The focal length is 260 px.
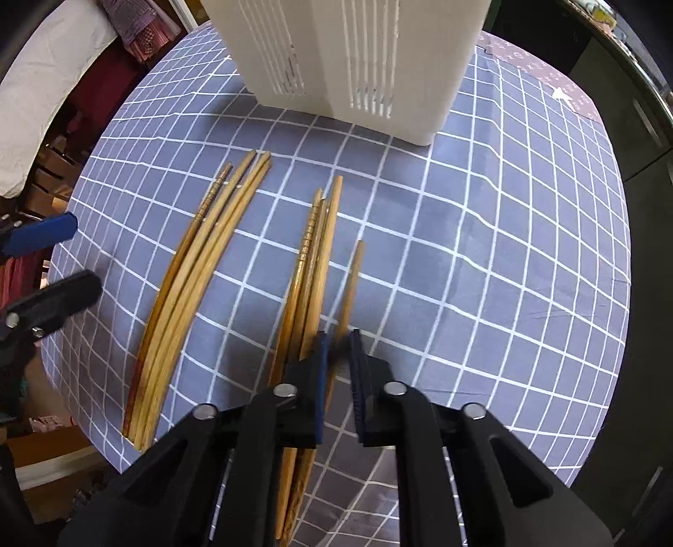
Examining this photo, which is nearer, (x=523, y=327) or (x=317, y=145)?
(x=523, y=327)

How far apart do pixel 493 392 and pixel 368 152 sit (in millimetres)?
160

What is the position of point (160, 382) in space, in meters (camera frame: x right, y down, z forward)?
(-0.114, 0.069, 0.132)

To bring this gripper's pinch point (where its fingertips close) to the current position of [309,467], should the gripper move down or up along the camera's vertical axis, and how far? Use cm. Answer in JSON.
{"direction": "down", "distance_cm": 7.2}

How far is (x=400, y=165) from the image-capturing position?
0.140m

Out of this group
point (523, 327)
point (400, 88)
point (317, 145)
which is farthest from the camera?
point (317, 145)

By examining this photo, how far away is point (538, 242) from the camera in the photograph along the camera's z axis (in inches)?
4.97

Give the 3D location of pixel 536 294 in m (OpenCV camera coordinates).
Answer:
(0.123, 0.010, 0.122)

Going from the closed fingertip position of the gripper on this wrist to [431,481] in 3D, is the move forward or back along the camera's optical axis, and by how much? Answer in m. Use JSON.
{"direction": "back", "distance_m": 0.087}

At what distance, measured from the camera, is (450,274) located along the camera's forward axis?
12.9cm

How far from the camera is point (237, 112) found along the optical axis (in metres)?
0.160

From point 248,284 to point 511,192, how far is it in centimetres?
17.3

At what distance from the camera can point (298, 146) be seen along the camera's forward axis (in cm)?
14.9

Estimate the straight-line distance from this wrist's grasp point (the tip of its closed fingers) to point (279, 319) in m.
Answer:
0.034

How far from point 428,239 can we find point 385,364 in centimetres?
7.3

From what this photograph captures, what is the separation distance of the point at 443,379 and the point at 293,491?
11.2 cm

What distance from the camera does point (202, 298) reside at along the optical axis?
140mm

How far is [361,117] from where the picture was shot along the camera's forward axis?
0.137 meters

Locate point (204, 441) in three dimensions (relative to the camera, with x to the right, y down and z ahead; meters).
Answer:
(-0.035, 0.044, 0.053)

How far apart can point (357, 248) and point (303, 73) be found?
106 millimetres

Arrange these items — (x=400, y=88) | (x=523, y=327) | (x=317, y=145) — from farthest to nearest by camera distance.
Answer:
(x=317, y=145)
(x=523, y=327)
(x=400, y=88)

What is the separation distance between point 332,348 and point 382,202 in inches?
3.27

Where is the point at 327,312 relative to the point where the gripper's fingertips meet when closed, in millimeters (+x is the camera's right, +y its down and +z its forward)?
(-5, -19, 3)

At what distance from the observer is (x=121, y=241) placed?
0.508 ft

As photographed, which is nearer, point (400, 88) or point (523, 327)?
point (400, 88)

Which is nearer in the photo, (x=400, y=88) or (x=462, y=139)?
(x=400, y=88)

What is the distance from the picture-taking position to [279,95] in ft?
0.458
